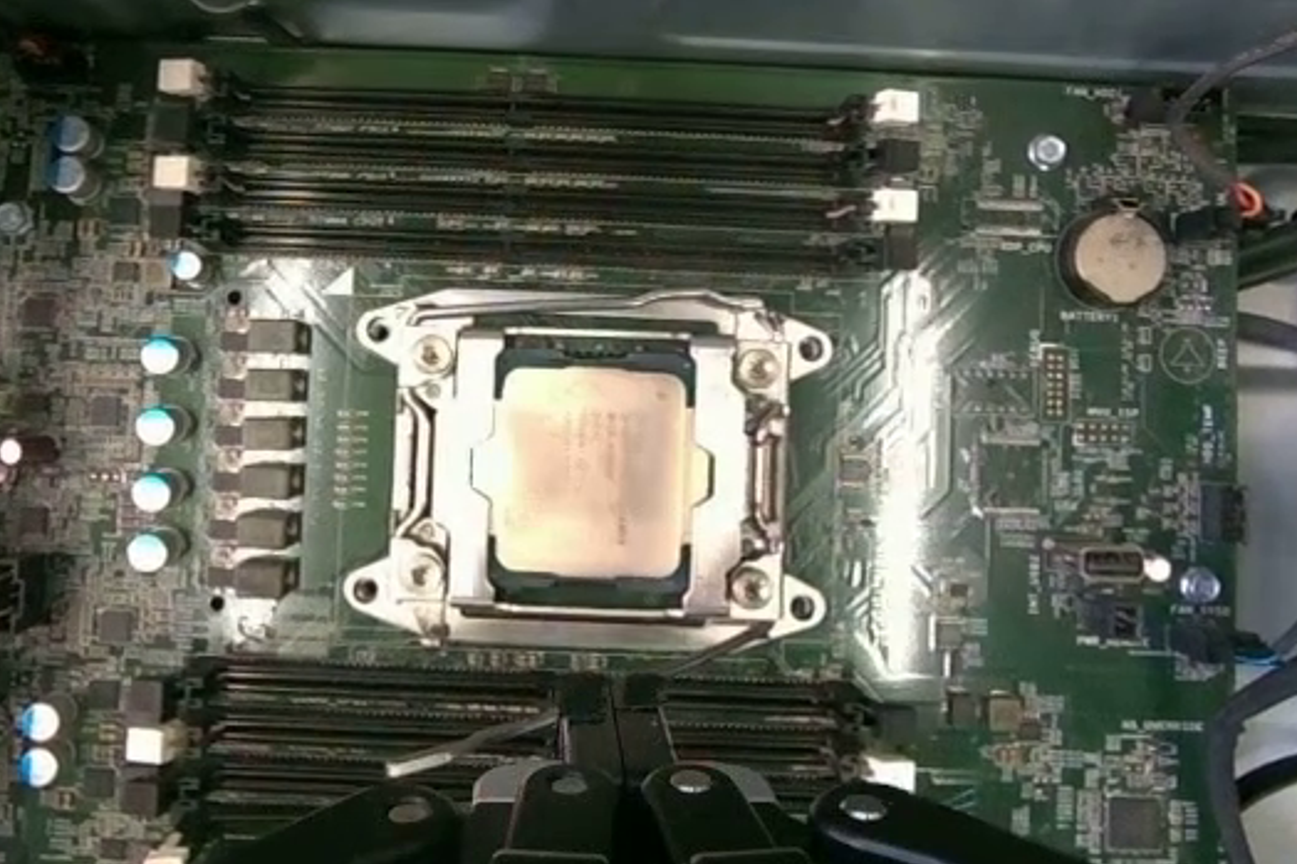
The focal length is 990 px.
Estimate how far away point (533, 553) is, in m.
0.204
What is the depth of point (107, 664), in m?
0.209
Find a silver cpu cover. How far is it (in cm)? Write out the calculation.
Position in the image: (587, 459)
Edges: (398, 463), (784, 474)
Span in the image = √((784 - 398)² + (474 - 463)²) = 386 px
Physical span ≈ 8.1 cm
Depth = focal length · physical span / span in the image = 990 · 8.1 / 386 = 20.8 cm
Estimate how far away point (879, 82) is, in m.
0.217
